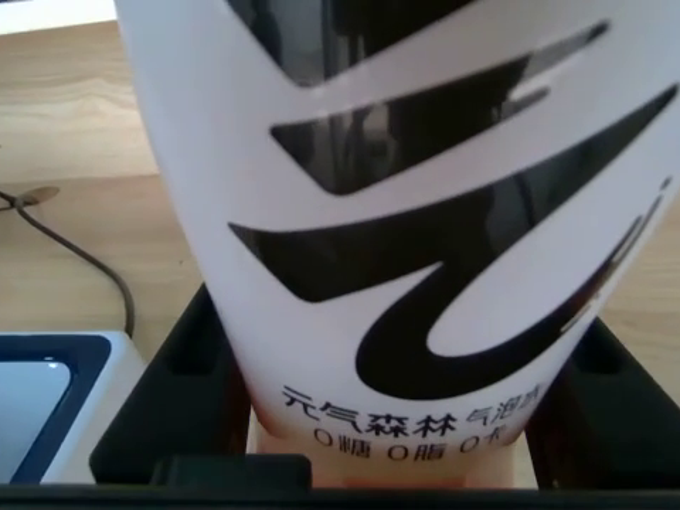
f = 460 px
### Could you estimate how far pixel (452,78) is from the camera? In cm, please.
4.0 centimeters

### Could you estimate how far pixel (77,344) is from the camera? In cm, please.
16.9 centimeters

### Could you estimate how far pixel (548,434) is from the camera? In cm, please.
8.1 centimeters

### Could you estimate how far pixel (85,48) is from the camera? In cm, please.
35.3 centimeters

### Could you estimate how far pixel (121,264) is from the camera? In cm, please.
31.9 centimeters

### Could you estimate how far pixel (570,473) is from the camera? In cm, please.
7.4 centimeters

